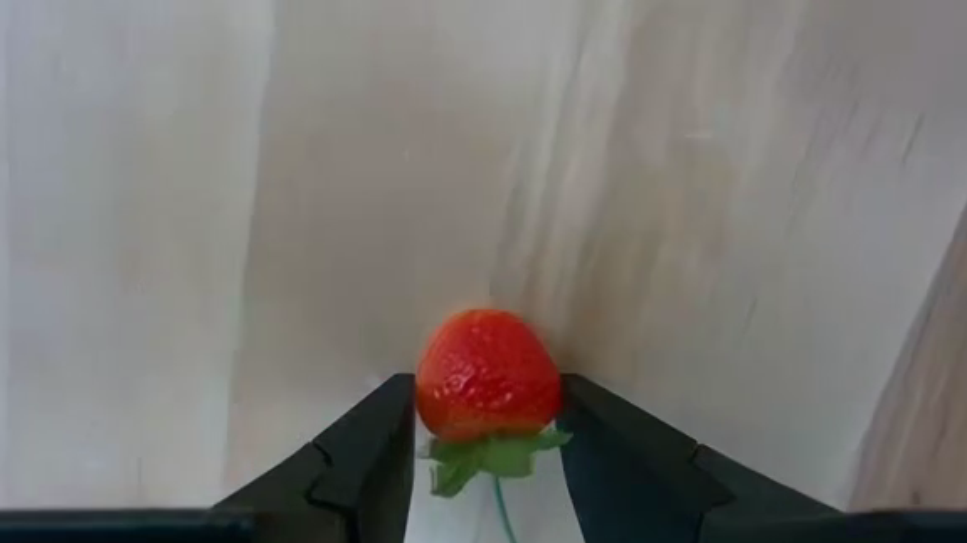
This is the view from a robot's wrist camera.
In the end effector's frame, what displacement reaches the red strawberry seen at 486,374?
About 0.3 centimeters left, 1.2 centimeters up and 1.1 centimeters back.
